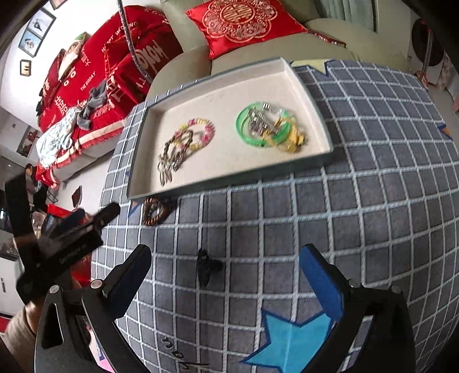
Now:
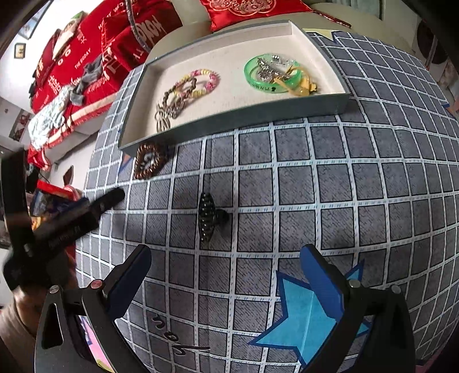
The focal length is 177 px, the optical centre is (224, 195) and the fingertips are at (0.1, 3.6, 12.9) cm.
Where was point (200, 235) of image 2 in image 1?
[200, 278]
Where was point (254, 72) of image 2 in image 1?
[245, 123]
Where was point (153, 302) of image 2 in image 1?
[162, 327]
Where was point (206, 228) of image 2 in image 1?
[205, 273]
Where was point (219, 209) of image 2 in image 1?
[214, 259]
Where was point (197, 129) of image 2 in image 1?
[195, 186]
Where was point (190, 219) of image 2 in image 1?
[191, 265]
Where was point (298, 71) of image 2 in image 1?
[287, 123]
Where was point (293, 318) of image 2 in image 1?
[275, 344]
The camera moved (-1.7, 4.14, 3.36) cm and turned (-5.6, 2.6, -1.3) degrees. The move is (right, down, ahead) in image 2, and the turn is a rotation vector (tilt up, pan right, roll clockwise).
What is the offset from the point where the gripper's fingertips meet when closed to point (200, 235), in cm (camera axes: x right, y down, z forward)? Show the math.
Match in image 1: (200, 278)
Lens distortion: too large to triangulate
Estimated depth ≈ 15.4 cm
Right of the camera = (x - centre x) × depth / focal length = (200 - 224) × 15.4 / 177 = -2.1 cm
Down from the camera = (y - centre y) × depth / focal length = (235 - 195) × 15.4 / 177 = 3.5 cm
From the fingertips = (right, down, depth) - fingertips = (-2.1, 3.5, 15.4) - (0.1, 3.6, 12.9) = (-2.2, -0.1, 2.5) cm
Would closing now pinch that exact spot? no
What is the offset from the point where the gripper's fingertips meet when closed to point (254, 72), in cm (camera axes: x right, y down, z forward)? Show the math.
Match in image 1: (245, 123)
Lens distortion: too large to triangulate
Estimated depth ≈ 18.5 cm
Right of the camera ≈ 3.8 cm
Down from the camera ≈ -16.0 cm
From the fingertips = (right, down, depth) - fingertips = (3.8, -16.0, 18.5) - (0.1, 3.6, 12.9) = (3.7, -19.6, 5.6) cm
Would closing now pinch that exact spot? no
